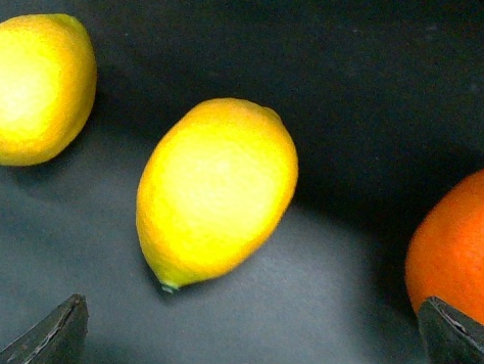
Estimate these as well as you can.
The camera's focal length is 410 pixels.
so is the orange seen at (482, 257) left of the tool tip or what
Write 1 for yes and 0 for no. 0
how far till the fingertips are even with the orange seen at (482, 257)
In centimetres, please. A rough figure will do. About 4 centimetres
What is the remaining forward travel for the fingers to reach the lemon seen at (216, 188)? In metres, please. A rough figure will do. About 0.06 metres
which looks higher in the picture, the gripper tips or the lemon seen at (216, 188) The lemon seen at (216, 188)
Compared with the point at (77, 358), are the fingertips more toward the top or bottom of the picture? Top
